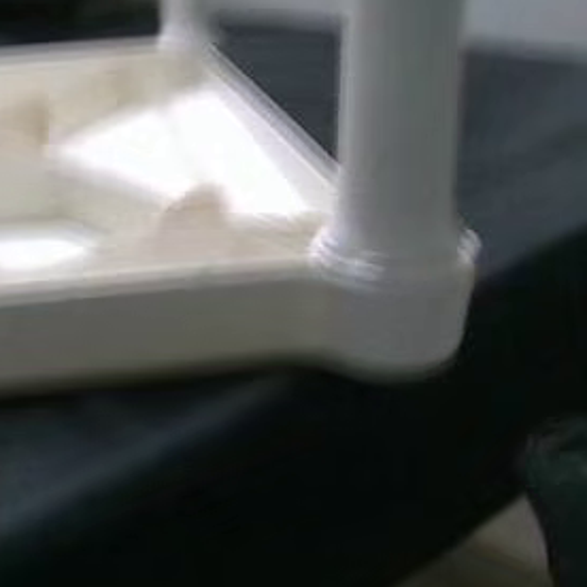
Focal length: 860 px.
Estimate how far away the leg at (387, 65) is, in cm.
22.4
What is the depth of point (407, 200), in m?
0.235
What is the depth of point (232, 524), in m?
0.247
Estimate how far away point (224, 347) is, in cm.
25.7
